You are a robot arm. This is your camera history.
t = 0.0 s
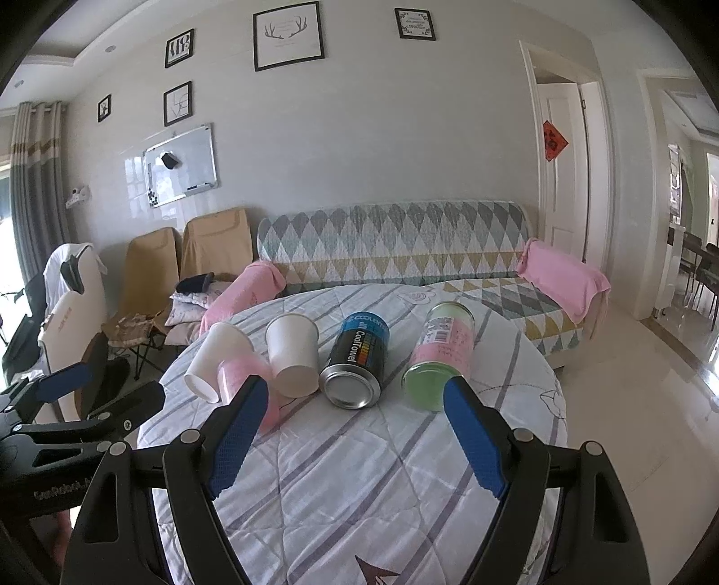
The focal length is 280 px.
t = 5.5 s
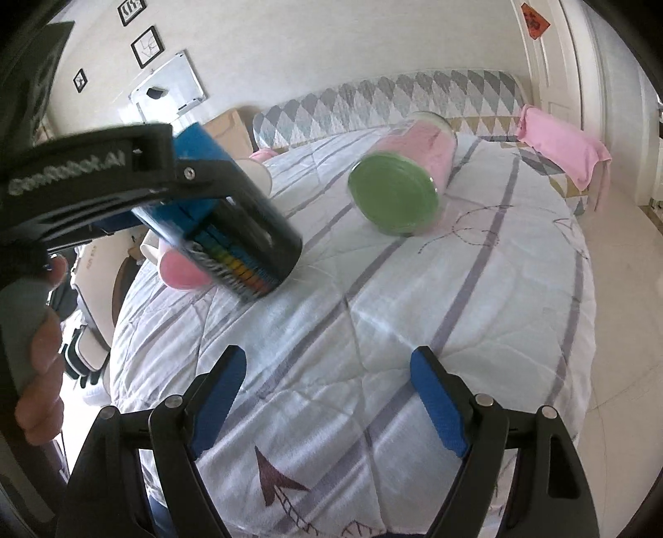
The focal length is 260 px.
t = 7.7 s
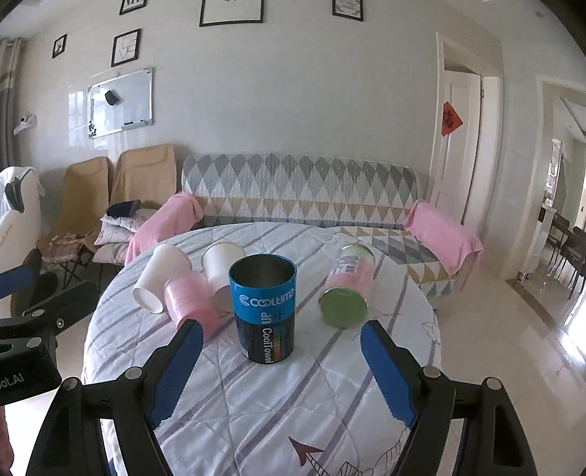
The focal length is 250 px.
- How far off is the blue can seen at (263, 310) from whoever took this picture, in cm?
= 21.0
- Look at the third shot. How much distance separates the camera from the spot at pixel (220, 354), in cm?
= 25.0
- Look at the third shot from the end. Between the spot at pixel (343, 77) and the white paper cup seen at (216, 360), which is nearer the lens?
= white paper cup seen at (216, 360)
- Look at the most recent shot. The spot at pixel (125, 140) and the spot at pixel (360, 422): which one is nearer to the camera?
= spot at pixel (360, 422)
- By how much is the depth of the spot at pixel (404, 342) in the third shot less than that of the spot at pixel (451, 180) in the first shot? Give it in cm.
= 116.1
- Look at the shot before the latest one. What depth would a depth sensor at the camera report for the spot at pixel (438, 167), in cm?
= 15.0
